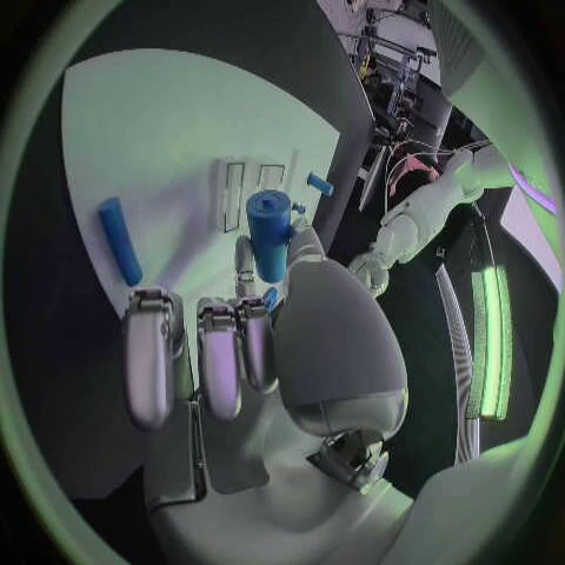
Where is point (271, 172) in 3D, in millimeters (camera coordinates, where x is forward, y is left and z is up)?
(152, 9, 91)

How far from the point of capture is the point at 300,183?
9.31 inches

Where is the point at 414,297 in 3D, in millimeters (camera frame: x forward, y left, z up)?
(1554, -1683, -164)

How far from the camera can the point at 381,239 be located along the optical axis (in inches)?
13.25

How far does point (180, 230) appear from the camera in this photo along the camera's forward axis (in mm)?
118

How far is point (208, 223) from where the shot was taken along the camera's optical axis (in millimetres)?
140

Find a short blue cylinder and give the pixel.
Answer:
[267,230]

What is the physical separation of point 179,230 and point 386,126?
2.345 feet

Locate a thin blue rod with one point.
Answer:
(119, 239)

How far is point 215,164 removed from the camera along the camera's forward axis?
115mm

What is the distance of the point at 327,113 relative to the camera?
201 millimetres

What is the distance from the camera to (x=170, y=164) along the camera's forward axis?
0.085 meters

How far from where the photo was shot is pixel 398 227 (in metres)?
0.309

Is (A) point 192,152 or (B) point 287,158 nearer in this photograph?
(A) point 192,152

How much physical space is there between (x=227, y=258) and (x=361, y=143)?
54.9cm

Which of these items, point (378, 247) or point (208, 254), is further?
point (378, 247)

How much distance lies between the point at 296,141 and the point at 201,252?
6.45 inches

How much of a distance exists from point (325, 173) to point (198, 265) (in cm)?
29.0
